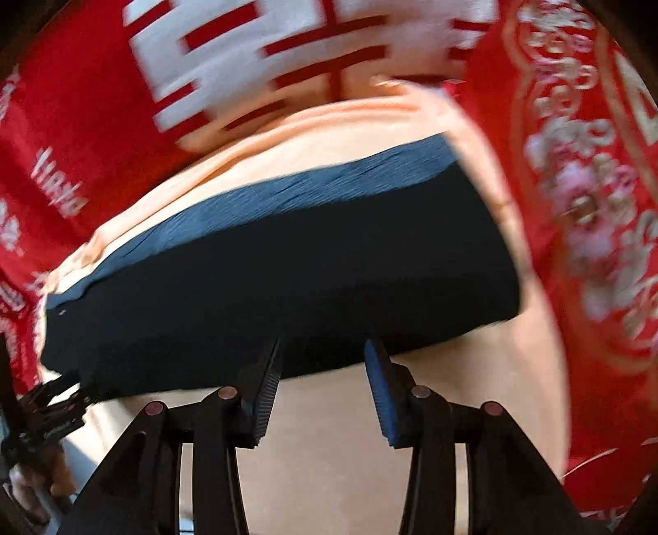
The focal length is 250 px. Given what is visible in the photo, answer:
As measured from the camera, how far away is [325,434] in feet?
0.468

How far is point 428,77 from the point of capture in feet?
0.575

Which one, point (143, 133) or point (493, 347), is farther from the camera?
point (143, 133)

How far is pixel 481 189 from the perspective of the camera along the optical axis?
0.151 metres

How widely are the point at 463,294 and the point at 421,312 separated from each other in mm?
29

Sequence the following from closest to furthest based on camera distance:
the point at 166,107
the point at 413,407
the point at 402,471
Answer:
the point at 413,407, the point at 402,471, the point at 166,107

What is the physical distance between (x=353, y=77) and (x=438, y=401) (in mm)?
247

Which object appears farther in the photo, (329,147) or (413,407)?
(329,147)

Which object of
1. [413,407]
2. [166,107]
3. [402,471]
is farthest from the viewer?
[166,107]

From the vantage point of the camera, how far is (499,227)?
0.467ft

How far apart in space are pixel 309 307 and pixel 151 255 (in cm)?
18.6

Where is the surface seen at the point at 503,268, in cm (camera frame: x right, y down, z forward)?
(11.6, -0.8, 13.4)

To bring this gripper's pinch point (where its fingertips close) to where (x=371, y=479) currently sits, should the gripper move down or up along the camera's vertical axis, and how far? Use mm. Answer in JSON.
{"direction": "down", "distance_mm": 96}

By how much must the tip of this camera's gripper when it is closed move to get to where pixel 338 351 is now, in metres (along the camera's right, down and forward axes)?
(0.008, 0.008, 0.024)

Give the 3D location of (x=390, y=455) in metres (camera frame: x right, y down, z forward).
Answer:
(0.042, 0.111, 0.128)

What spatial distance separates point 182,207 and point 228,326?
5.83 inches

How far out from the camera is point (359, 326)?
152 millimetres

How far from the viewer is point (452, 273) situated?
141 millimetres

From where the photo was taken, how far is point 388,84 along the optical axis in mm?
182

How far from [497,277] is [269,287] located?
15.4 centimetres

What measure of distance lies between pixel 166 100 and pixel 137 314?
214 millimetres

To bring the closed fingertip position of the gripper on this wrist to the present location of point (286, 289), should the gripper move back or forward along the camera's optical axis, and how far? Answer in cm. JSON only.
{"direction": "forward", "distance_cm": 4.0}

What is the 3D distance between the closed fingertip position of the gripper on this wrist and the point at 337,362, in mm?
29

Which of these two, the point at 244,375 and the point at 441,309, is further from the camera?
the point at 441,309

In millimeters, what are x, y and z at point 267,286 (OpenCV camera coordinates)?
(-39, 5, 174)

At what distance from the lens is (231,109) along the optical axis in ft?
0.608

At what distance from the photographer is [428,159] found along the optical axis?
16.1 centimetres
